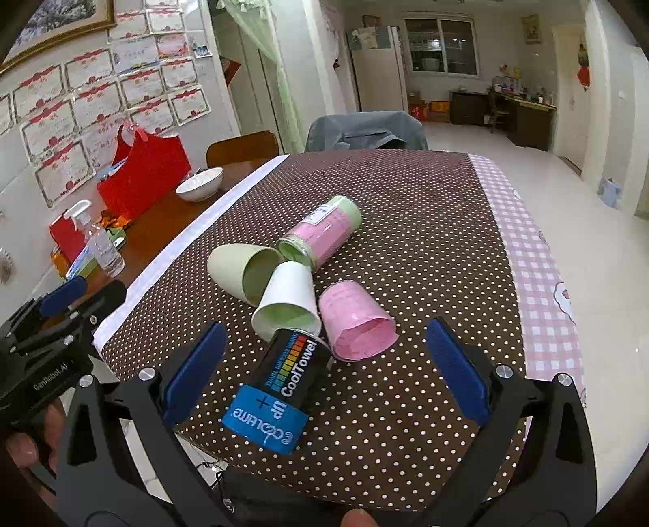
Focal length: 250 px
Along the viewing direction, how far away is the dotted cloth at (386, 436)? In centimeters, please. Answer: 17.3cm.
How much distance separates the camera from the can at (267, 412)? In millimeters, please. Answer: 157mm.
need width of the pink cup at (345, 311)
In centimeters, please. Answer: 5.8cm.
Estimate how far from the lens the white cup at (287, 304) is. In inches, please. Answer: 10.1in.
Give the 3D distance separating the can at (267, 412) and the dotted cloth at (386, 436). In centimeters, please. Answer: 10.8cm.
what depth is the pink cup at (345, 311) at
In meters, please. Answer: 0.230m.
